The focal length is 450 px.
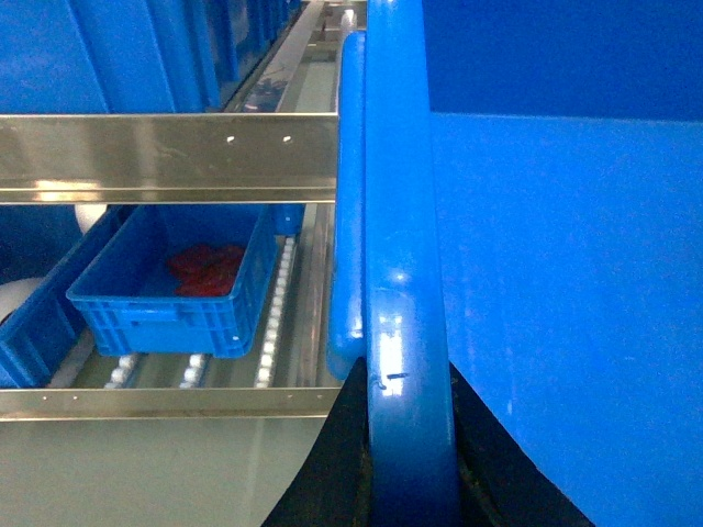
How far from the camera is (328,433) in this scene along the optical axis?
3.02 inches

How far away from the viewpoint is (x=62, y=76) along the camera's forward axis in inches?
16.18

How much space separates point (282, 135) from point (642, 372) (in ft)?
1.217

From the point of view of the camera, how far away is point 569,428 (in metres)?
0.223

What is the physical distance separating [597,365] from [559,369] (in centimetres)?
2.2

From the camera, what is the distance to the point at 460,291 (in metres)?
0.256

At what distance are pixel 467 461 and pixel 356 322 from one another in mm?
33

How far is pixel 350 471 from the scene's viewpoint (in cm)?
7.0

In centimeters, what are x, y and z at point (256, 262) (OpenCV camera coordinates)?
(-21.4, -2.2, 90.6)

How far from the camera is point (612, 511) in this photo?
204 mm

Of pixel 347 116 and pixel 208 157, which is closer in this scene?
pixel 347 116

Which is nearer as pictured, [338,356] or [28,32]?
[338,356]

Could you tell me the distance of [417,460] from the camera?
0.068 m

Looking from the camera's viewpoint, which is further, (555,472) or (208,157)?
(208,157)

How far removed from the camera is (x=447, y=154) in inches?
11.55

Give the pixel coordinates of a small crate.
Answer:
(175, 286)

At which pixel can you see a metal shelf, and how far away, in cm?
(165, 154), 44.6 cm

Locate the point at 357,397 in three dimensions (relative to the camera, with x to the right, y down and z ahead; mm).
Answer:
(-1, 23, 84)

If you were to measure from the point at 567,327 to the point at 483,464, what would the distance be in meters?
0.203
